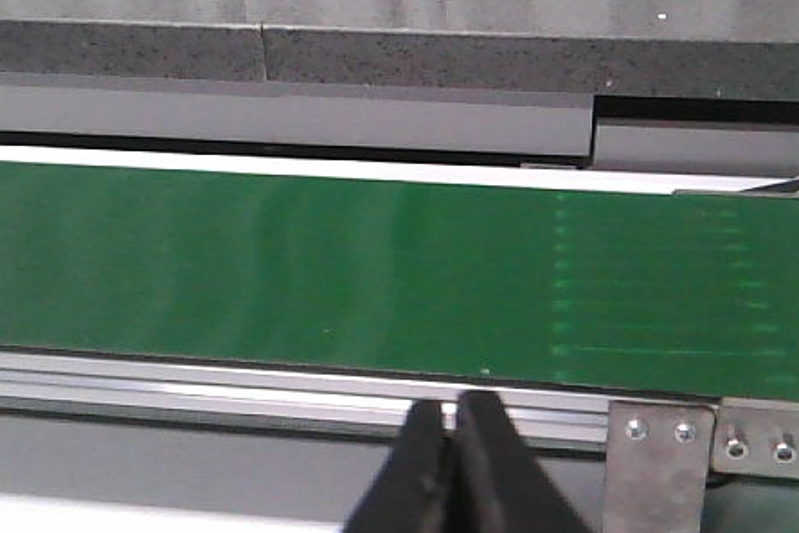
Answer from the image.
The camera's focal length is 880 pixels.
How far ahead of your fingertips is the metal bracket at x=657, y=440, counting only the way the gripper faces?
154 mm

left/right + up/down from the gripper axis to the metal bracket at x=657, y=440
Right: 66 mm and down: 102 mm

